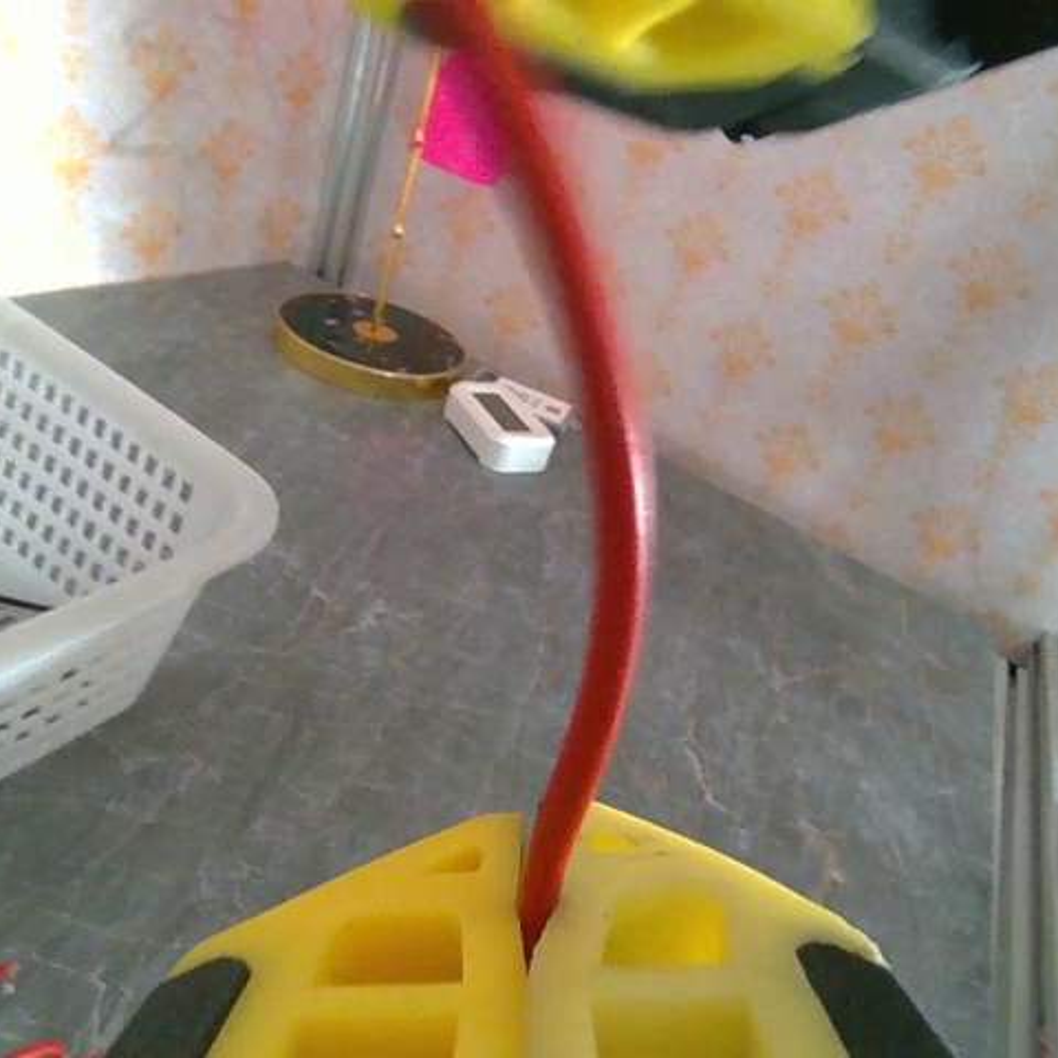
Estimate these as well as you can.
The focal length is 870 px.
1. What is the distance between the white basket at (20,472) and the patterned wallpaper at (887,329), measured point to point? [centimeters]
~58.9 cm
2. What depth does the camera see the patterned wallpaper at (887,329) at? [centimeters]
~66.6 cm
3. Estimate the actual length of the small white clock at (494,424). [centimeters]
~9.3 cm
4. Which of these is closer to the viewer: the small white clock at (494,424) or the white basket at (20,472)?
the white basket
